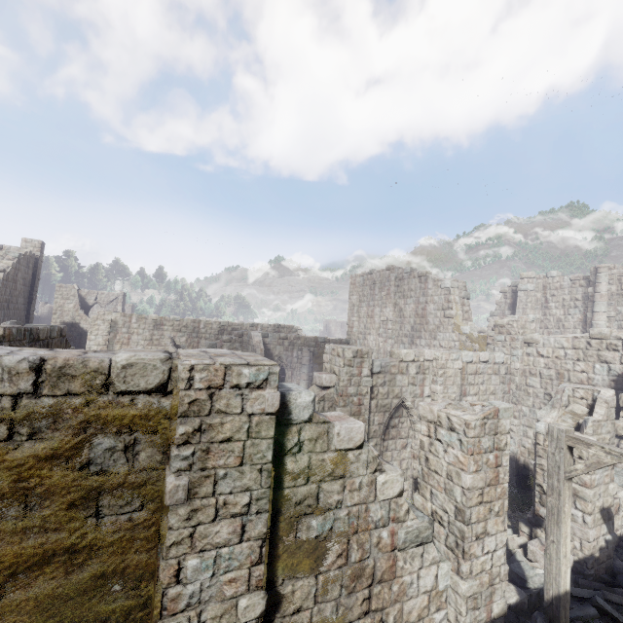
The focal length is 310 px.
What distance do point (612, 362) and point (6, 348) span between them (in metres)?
17.6

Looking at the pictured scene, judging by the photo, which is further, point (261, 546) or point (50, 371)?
point (261, 546)

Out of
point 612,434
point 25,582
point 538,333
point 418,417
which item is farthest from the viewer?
point 538,333

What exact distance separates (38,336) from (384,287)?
20.7 meters

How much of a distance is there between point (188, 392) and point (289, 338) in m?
21.7

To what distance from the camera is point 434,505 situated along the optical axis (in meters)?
6.68

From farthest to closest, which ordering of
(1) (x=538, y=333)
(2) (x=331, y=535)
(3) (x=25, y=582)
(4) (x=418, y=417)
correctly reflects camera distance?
(1) (x=538, y=333), (4) (x=418, y=417), (2) (x=331, y=535), (3) (x=25, y=582)

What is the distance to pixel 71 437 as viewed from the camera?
3561 millimetres

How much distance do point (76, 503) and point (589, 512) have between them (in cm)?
1116

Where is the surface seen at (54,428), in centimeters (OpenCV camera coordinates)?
(-292, 133, 353)

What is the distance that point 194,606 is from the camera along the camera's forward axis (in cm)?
381

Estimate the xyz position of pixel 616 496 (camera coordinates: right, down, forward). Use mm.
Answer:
(9253, 5623, 9445)

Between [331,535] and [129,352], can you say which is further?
[331,535]

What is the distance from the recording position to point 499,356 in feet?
48.5

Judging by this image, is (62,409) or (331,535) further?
(331,535)

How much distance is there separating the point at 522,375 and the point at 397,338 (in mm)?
9051

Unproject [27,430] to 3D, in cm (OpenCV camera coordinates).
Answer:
(-313, 131, 343)

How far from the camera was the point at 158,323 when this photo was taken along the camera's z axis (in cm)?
2470

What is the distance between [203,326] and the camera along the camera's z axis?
86.2ft

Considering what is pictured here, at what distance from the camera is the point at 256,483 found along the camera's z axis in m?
4.18

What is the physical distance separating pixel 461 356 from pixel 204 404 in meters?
12.7

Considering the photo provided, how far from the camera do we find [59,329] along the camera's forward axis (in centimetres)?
1159

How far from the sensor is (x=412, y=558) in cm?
580
